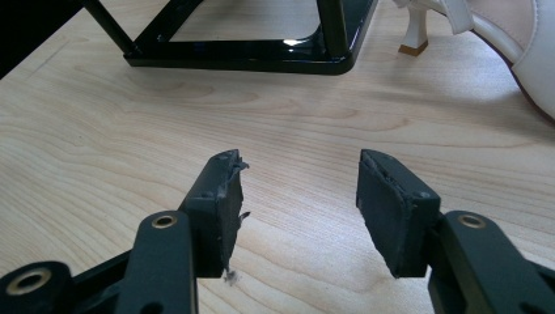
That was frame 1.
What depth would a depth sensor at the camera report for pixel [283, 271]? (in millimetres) 156
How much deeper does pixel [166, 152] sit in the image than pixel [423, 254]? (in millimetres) 163
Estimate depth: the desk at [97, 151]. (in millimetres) 267
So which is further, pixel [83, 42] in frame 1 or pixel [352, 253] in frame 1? pixel [83, 42] in frame 1
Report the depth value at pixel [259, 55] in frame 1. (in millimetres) 249
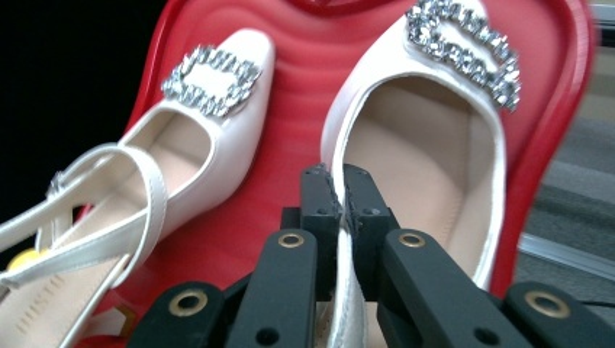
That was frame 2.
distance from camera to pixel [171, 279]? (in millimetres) 207
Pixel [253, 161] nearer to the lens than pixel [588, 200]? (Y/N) Y
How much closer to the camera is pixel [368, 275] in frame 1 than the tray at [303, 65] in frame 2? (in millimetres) 64
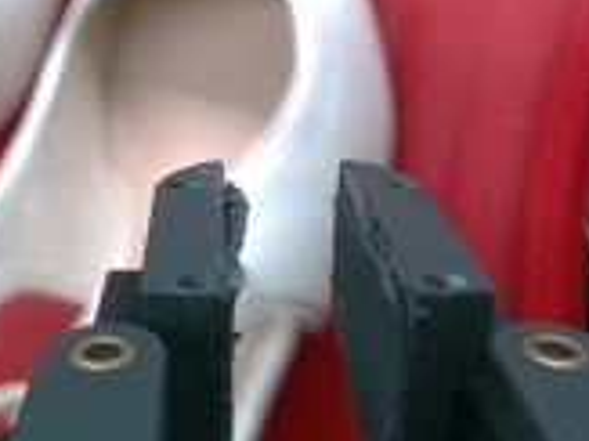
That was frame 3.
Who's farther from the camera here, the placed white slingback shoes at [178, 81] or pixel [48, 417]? placed white slingback shoes at [178, 81]
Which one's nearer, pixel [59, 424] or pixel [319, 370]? pixel [59, 424]
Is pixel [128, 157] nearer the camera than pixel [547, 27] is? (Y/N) N
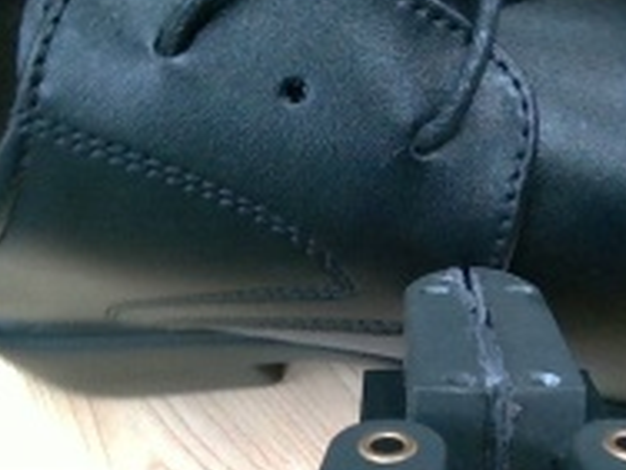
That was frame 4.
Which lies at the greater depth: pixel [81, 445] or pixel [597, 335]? pixel [81, 445]
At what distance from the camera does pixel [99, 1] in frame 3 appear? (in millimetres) 199
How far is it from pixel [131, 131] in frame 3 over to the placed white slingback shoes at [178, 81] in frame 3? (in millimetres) 19
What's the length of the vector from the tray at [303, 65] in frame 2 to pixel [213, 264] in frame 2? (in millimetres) 140
